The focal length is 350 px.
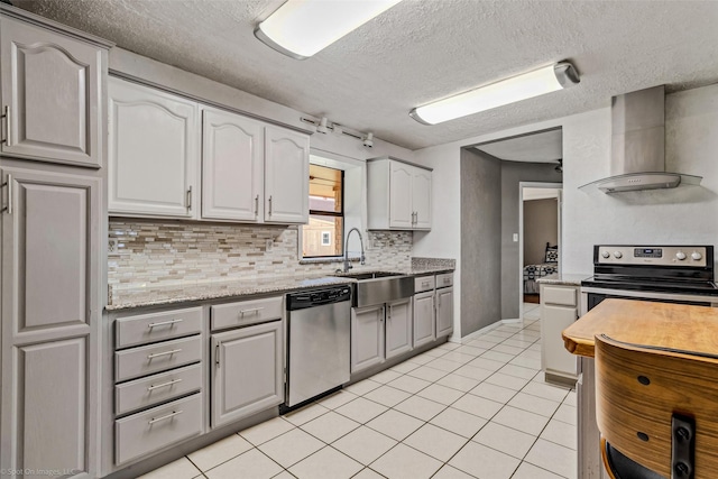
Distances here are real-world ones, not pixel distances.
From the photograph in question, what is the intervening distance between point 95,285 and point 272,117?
201 centimetres

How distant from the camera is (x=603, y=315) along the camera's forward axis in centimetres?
148

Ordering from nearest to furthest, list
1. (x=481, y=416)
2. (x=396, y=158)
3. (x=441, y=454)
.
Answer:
(x=441, y=454) → (x=481, y=416) → (x=396, y=158)

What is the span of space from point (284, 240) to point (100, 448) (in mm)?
1905

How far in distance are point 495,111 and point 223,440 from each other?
3.47m

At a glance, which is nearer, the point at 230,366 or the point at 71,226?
the point at 71,226

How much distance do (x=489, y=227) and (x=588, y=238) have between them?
1644mm

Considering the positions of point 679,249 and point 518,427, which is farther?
point 679,249

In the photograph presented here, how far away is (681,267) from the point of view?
280 centimetres

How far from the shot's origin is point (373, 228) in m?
4.04

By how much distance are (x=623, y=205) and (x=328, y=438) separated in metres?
3.22

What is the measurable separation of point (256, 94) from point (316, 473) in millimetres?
2803

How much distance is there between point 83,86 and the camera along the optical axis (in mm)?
1667

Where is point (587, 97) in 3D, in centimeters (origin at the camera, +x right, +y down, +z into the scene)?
(198, -124, 302)

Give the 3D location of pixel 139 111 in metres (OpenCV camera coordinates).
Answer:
(-1.31, -0.76, 2.08)

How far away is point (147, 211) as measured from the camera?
6.91 feet

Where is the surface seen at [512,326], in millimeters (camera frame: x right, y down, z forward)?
(2226, 1272, 5070)

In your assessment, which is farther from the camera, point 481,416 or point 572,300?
point 572,300

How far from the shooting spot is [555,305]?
3092mm

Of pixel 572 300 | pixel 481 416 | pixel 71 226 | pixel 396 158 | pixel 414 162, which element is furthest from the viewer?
pixel 414 162

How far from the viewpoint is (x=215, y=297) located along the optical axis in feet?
6.89

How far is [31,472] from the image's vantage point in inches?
59.7

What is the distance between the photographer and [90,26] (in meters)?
2.05
